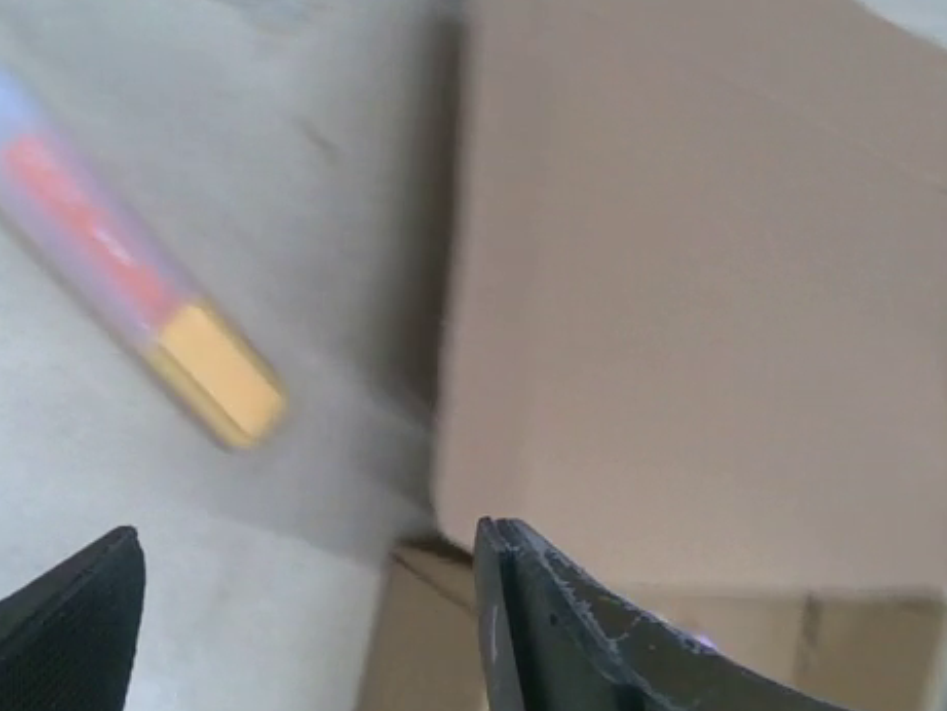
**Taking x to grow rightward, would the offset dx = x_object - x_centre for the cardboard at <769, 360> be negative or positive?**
positive

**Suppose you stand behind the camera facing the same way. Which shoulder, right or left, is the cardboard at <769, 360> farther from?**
left

